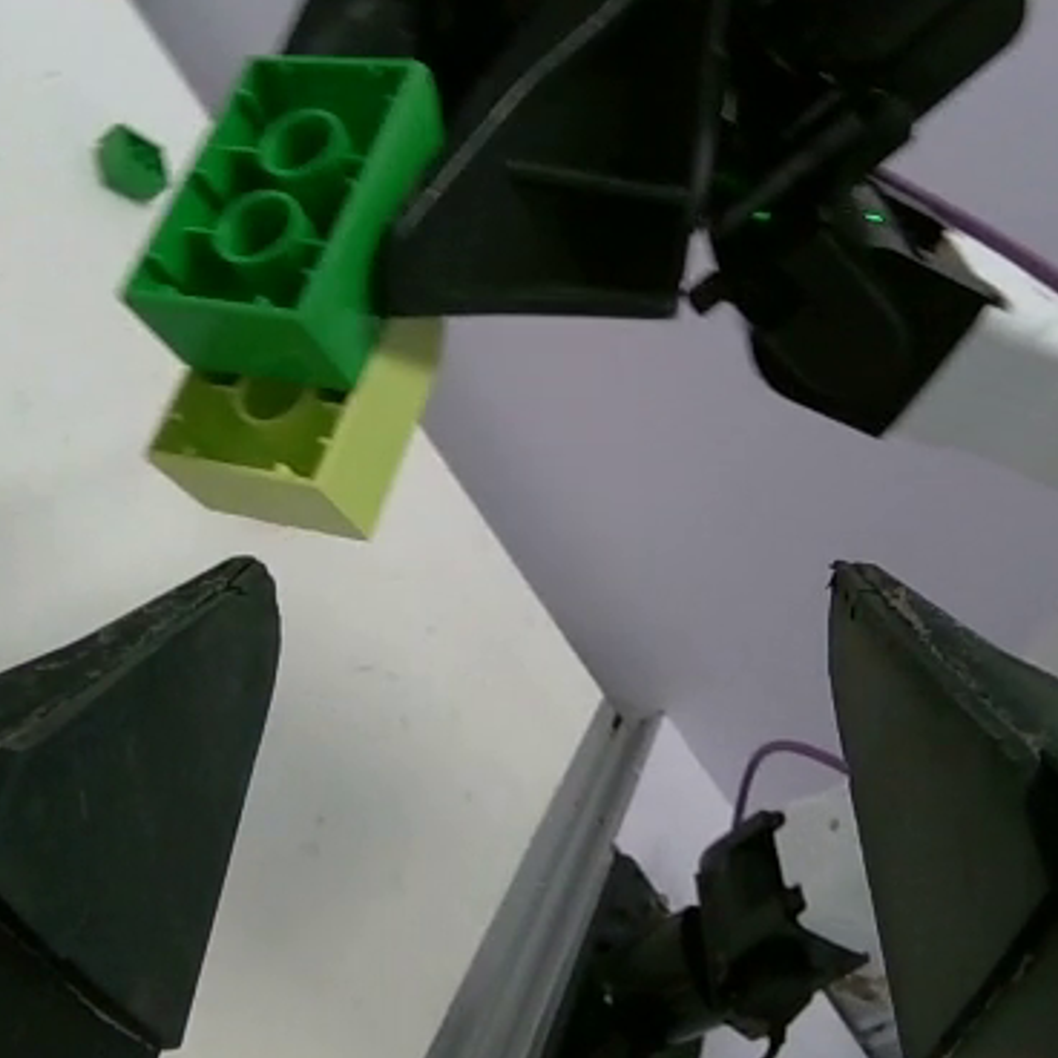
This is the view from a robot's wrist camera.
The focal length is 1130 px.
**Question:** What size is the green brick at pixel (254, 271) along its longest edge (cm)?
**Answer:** about 5.2 centimeters

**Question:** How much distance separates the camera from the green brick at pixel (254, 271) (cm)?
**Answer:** about 16.1 centimeters

